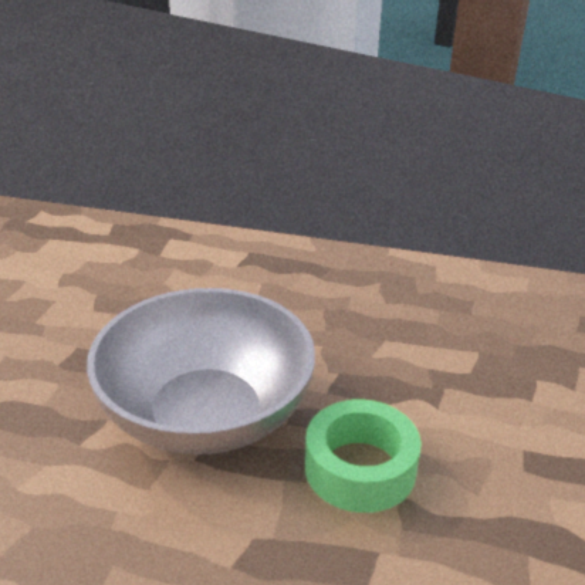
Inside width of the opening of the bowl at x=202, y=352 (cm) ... 9.5 centimeters
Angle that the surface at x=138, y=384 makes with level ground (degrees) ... 37 deg
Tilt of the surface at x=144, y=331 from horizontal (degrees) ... 64 deg
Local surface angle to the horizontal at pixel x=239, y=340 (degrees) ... 45 deg
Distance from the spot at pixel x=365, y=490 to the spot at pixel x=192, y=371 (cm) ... 11.6 centimeters
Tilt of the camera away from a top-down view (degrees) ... 55 deg
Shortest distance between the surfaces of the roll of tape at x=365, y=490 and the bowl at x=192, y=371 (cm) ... 0.8 centimeters
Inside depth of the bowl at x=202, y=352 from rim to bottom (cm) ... 3.1 centimeters
